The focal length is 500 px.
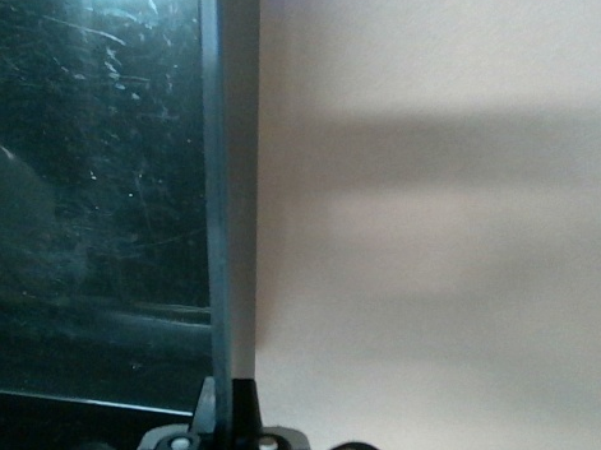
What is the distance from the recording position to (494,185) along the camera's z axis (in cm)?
21.0

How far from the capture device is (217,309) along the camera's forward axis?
0.121 meters

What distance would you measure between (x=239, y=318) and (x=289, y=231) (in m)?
0.082

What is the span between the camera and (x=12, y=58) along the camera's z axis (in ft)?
0.612

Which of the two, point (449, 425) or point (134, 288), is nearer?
point (134, 288)

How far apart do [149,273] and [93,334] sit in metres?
0.046

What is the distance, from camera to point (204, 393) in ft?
0.471

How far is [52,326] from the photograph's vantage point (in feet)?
0.756

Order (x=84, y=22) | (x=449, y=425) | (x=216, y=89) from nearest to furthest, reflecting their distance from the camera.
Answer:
(x=216, y=89) → (x=84, y=22) → (x=449, y=425)

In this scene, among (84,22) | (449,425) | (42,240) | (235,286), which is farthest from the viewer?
(449,425)

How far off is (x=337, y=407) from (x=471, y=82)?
166mm

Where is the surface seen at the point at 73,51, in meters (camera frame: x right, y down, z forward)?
(-0.088, -0.067, 0.185)

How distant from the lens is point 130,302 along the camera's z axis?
0.224 m

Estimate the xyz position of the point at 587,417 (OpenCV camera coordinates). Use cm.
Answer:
(13.7, 9.2, 24.3)

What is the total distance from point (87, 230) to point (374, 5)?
0.151 meters

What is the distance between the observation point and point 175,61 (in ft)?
0.607

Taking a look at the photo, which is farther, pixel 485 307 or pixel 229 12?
pixel 485 307

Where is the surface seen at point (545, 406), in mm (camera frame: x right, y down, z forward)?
(117, 87, 243)

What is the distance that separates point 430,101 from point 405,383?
0.441 feet

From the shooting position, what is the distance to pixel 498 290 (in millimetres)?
225

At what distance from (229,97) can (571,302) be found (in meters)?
0.189

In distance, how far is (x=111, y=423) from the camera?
231mm

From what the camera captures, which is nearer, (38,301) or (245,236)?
(245,236)
